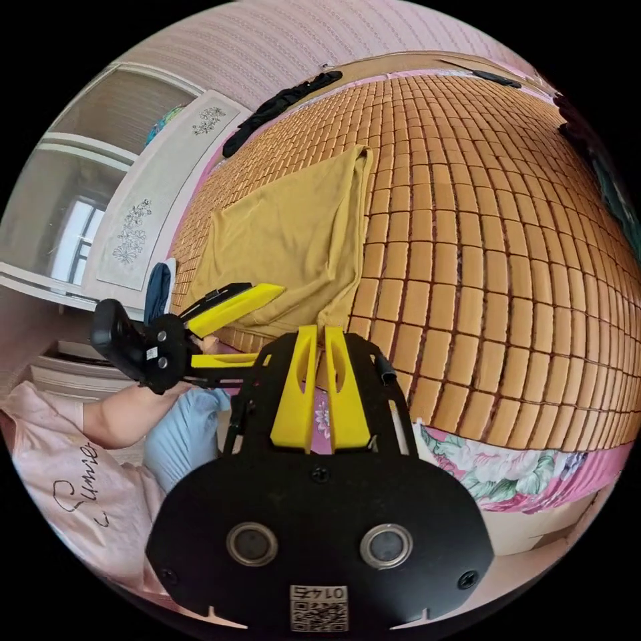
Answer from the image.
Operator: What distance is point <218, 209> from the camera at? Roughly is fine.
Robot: The camera is 48 cm from point <218, 209>.
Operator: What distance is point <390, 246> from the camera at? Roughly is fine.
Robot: The camera is 18 cm from point <390, 246>.
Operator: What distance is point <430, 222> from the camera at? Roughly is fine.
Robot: The camera is 15 cm from point <430, 222>.
